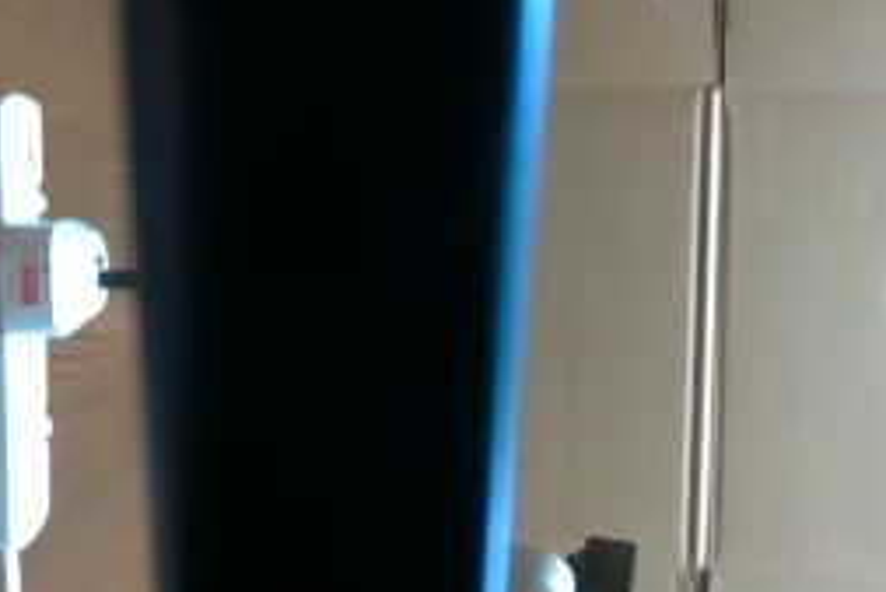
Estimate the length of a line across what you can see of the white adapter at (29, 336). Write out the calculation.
Physical size ≈ 20.5 cm
Opposite edges: (29, 99), (29, 541)
Size in the image = 541 - 99 = 442 px
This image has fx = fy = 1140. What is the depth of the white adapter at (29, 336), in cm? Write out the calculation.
Depth = focal length · physical size / size in the image = 1140 · 20.5 / 442 = 52.9 cm
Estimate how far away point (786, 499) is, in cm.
90.6
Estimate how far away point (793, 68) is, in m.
0.875
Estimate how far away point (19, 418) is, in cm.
51.7
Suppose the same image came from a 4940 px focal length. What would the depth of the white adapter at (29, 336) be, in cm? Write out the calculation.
Depth = focal length · physical size / size in the image = 4940 · 20.5 / 442 = 229.1 cm
